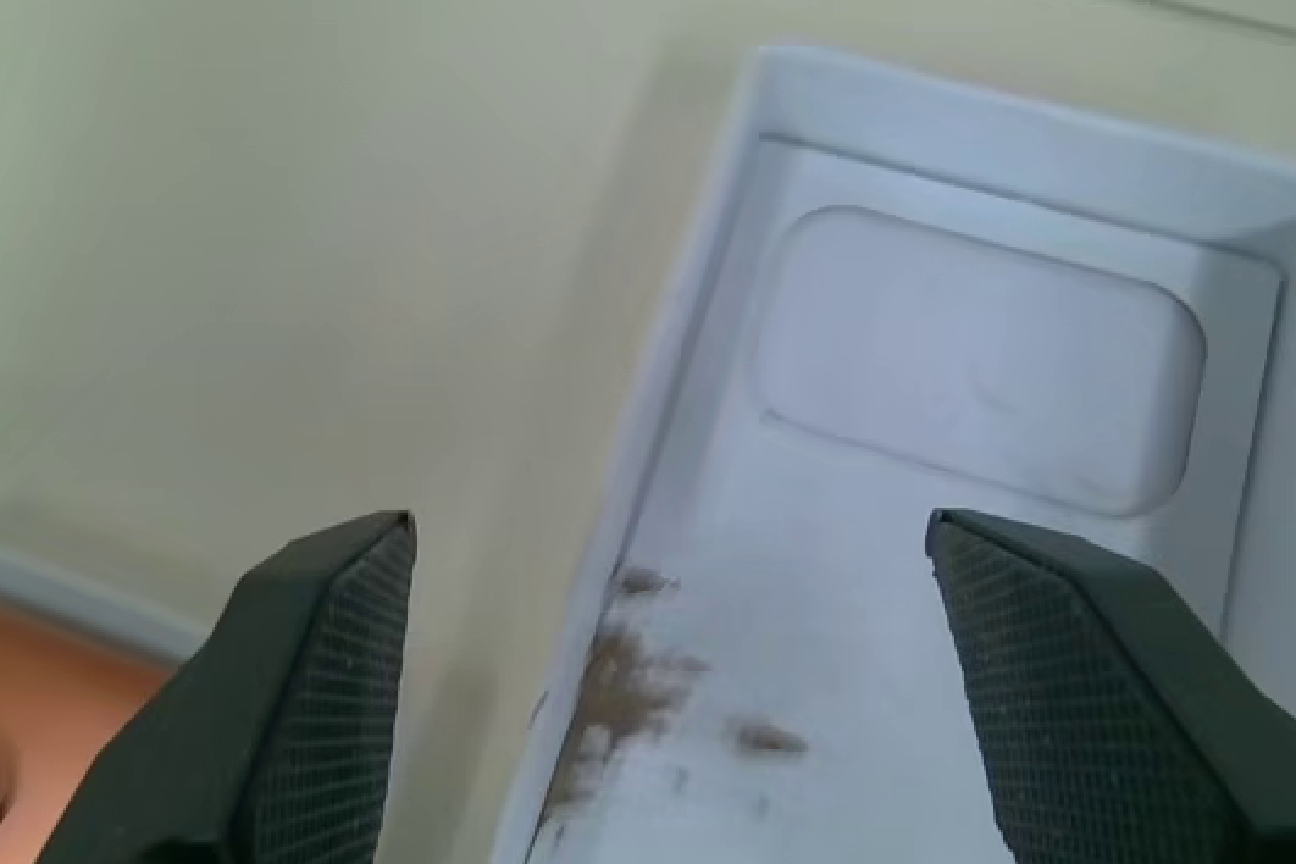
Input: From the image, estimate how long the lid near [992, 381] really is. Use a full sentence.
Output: End to end, the lid near [992, 381] spans about 75 mm.
